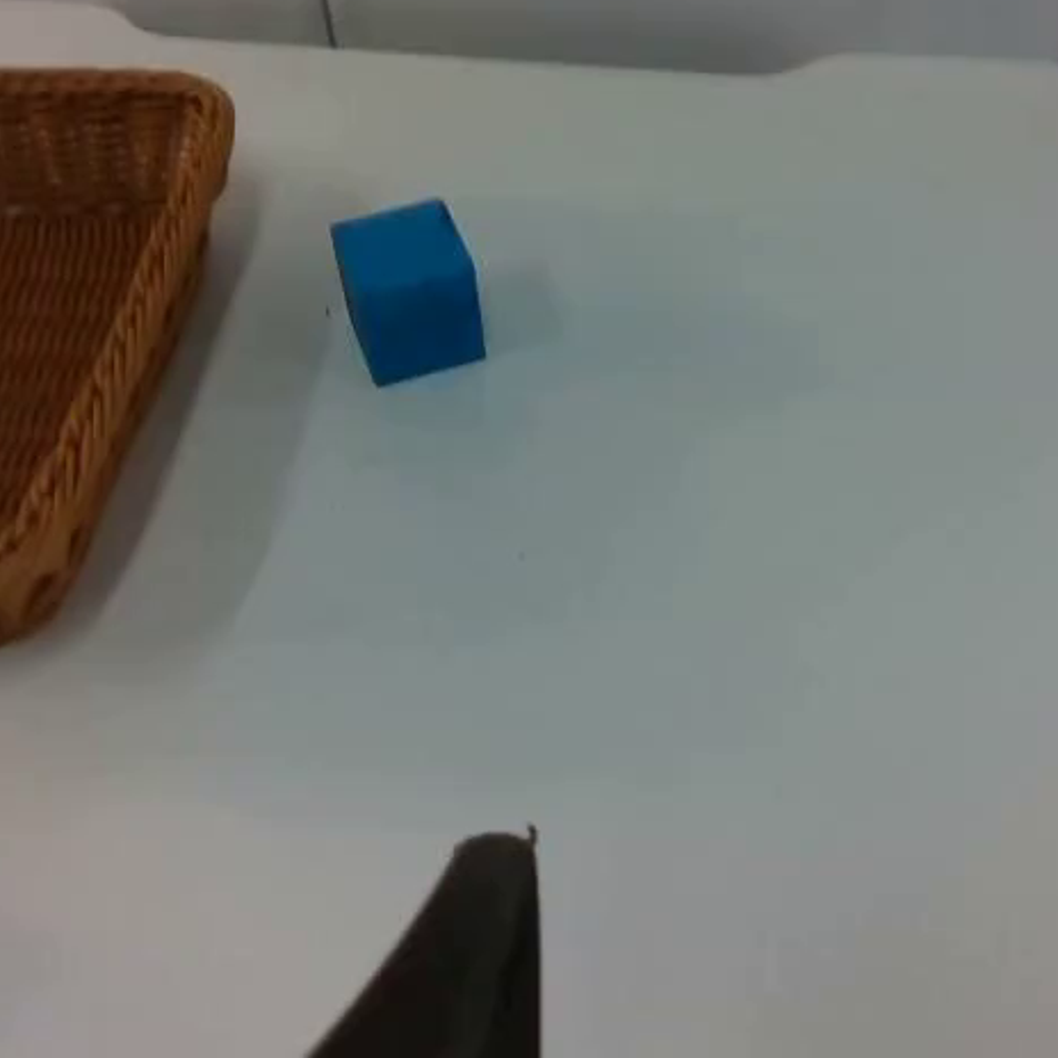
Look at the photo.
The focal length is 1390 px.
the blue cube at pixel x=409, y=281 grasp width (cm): 5.1
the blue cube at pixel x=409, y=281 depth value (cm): 54.4
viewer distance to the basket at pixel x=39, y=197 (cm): 64.6
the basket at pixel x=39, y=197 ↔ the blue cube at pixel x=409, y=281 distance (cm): 21.7
